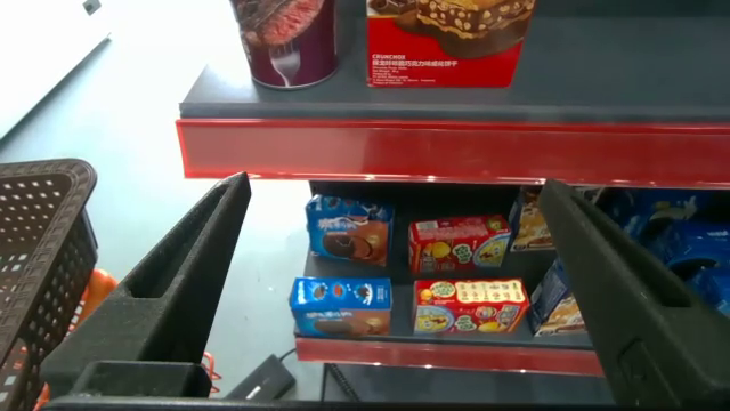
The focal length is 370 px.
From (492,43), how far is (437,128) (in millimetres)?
60

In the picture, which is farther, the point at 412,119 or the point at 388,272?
the point at 388,272

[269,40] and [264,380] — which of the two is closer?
[269,40]

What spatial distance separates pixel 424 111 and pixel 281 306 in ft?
3.688

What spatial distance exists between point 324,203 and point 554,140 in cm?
42.3

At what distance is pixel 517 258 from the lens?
637 mm

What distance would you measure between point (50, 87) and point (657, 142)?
2.963 m

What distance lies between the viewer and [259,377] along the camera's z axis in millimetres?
1020

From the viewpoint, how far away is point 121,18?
277.0cm

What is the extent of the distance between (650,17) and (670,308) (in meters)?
0.347

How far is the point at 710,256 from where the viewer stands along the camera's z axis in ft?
1.611

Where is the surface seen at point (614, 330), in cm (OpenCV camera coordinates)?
(6.0, 2.9, 8.9)

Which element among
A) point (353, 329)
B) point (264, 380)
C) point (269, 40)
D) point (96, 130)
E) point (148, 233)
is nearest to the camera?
point (269, 40)

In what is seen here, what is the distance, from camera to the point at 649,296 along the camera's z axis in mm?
82

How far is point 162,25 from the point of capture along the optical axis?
2641 millimetres

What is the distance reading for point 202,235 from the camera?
0.095 meters

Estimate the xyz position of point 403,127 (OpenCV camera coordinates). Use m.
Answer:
(0.025, -0.053, 0.235)

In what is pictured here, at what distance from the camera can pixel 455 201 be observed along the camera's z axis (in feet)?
2.117

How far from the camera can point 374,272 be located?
24.72 inches

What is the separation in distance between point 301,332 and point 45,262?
0.350 m

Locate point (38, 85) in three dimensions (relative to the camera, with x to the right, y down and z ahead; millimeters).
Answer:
(-1862, -718, 2106)

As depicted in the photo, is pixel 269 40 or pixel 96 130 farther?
pixel 96 130

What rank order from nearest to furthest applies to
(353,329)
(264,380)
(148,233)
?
(353,329) → (264,380) → (148,233)
